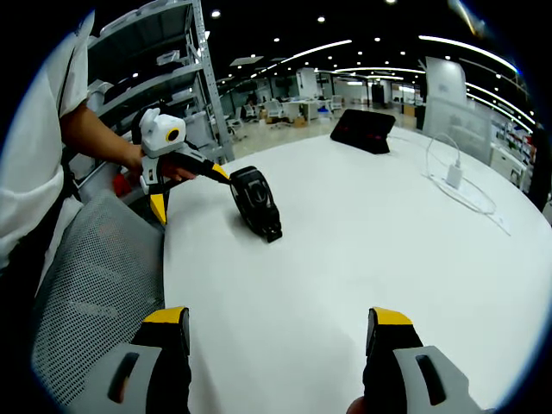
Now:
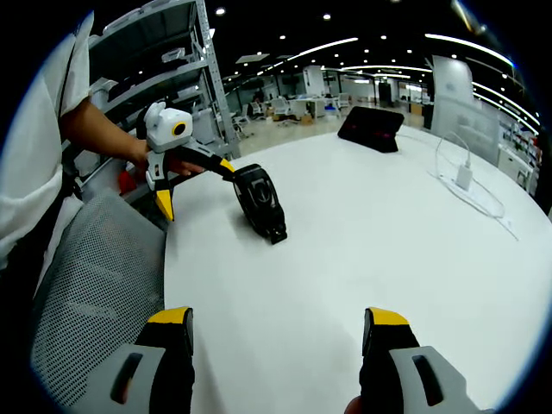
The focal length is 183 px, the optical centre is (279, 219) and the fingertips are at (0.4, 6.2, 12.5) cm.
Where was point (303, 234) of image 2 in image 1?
[298, 234]
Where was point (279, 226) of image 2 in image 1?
[274, 225]
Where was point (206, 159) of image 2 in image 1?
[199, 165]
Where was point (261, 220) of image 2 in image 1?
[257, 220]
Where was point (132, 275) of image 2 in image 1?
[132, 275]
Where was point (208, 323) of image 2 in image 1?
[204, 323]
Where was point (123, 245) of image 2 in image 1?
[122, 245]
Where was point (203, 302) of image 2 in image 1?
[202, 301]
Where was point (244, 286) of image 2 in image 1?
[241, 284]
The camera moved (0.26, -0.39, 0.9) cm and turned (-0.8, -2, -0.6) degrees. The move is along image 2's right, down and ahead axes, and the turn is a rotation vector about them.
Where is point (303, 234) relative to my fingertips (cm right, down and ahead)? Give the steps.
Same point in image 1: (298, 234)
Lens distortion: small
Without the rotation = (298, 234) rotated by (0.8, 2, 0.6) degrees = (304, 232)
Shift in y = 232 - 234 = -2 px, too small to triangulate
Depth by eye ≈ 23.1 cm
Right of the camera = (x - centre x) * depth / focal length = (303 - 279) * 23.1 / 183 = 3.0 cm
Down from the camera = (y - centre y) * depth / focal length = (234 - 219) * 23.1 / 183 = 1.9 cm
From the fingertips = (right, down, depth) - fingertips = (3.0, 1.9, 23.1) - (0.4, 6.2, 12.5) = (2.6, -4.3, 10.6) cm
Is that point where the fingertips would close? no
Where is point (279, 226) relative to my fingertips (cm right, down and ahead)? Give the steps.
Same point in image 1: (274, 225)
Lens distortion: small
Without the rotation = (274, 225) rotated by (0.8, 2, 0.6) degrees = (280, 222)
Shift in y = 222 - 226 = -4 px, too small to triangulate
Depth by eye ≈ 24.0 cm
Right of the camera = (x - centre x) * depth / focal length = (279 - 279) * 24.0 / 183 = 0.0 cm
Down from the camera = (y - centre y) * depth / focal length = (226 - 219) * 24.0 / 183 = 0.9 cm
From the fingertips = (right, down, depth) - fingertips = (0.0, 0.9, 24.0) - (0.4, 6.2, 12.5) = (-0.4, -5.3, 11.5) cm
Is that point where the fingertips would close? no
